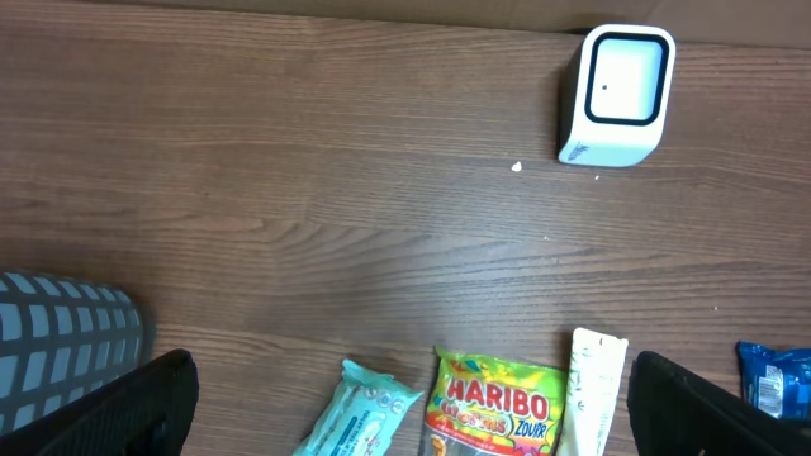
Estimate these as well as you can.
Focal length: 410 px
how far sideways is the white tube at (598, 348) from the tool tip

right by 187 millimetres

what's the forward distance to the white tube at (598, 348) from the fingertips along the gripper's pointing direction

approximately 238 millimetres

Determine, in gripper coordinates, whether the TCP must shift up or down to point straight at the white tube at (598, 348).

down

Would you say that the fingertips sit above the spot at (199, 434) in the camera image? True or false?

true

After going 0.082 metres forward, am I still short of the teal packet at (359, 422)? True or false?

true

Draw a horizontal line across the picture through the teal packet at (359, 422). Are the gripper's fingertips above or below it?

above

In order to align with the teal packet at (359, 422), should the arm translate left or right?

left

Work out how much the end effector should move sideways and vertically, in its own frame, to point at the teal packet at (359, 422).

left by 46 millimetres; down by 264 millimetres

